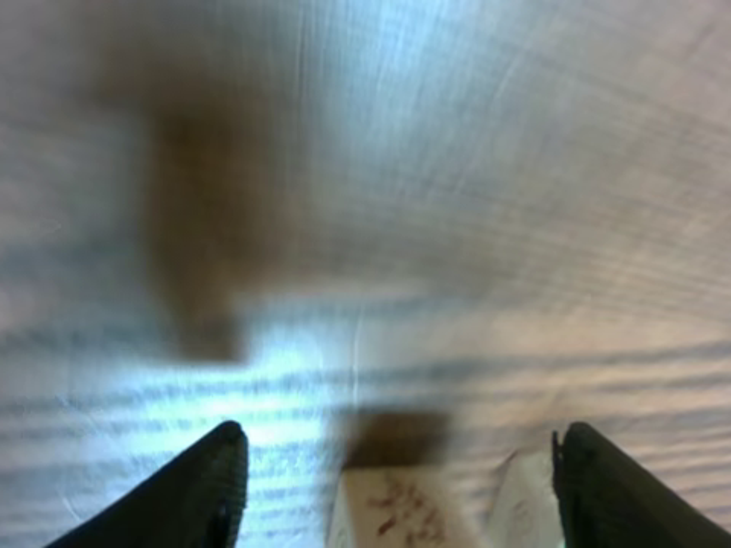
Judging by eye, point (609, 267) is 12.4 cm from the camera.
In the real scene, point (609, 267) and point (67, 223) are separated by 12.3 cm, point to point.
Along the camera's viewing axis, point (82, 294) is 10.3 cm out.
The straight-line distance between point (611, 89) and point (82, 294) is 12.2 cm.
From the lens, point (338, 332) is about 11.6 cm away.
